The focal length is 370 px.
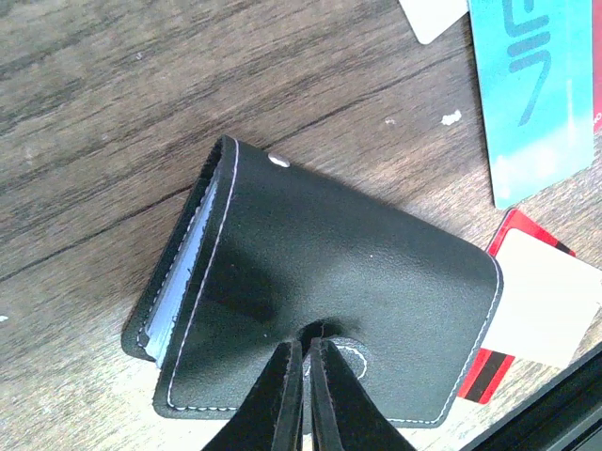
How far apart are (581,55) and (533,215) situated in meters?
0.064

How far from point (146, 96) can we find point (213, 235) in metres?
0.042

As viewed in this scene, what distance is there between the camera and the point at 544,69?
0.136 m

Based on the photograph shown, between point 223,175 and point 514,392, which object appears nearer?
point 223,175

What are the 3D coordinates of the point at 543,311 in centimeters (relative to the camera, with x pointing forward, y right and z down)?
(17.5, 11.5, 4.0)

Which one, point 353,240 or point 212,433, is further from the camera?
point 212,433

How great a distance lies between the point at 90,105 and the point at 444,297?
117 mm

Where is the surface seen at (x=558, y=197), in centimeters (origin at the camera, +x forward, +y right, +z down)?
(15.9, 11.0, -1.4)

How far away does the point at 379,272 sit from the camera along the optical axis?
109 mm

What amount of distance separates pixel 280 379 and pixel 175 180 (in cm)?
6.4

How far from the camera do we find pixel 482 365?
172 mm

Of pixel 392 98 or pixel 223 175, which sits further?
pixel 392 98

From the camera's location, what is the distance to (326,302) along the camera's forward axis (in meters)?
0.106

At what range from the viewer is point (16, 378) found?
0.105 m

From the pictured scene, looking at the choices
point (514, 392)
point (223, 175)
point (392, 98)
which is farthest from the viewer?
point (514, 392)

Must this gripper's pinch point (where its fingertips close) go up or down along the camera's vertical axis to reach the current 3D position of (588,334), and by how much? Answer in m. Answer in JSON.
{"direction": "down", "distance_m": 0.022}

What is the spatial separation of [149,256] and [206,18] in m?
0.068

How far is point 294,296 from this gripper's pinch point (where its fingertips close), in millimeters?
18

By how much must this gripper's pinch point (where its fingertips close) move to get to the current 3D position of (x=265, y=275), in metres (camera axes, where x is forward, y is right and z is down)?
(0.004, -0.011, -0.022)

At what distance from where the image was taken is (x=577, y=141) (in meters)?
0.152

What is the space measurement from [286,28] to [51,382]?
12.5 centimetres

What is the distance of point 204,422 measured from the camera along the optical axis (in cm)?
12.9

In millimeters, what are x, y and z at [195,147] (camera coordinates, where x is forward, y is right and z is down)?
(105, -31, -23)

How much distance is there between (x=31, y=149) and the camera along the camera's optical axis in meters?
0.092

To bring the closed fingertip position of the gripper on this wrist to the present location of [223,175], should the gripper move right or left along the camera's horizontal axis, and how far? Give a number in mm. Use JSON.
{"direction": "left", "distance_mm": 21}

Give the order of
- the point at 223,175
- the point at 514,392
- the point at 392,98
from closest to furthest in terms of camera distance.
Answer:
1. the point at 223,175
2. the point at 392,98
3. the point at 514,392

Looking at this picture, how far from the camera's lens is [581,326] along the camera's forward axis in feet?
0.623
